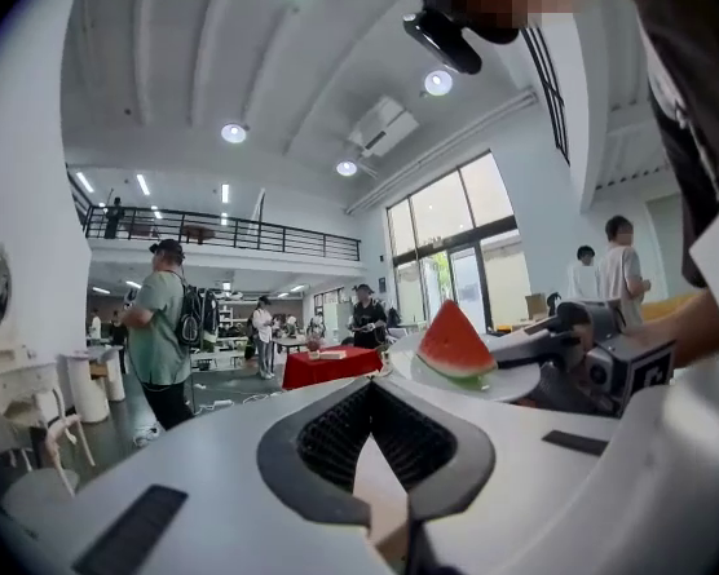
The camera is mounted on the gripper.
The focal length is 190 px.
[request] Point to the railed balcony, then give the depth in cm. (Use "not visible" if it's out of view.)
[reply] (208, 228), 442cm
[request] How far is the spot at (520, 158) from where the picture was taken?
[reply] Around 274cm
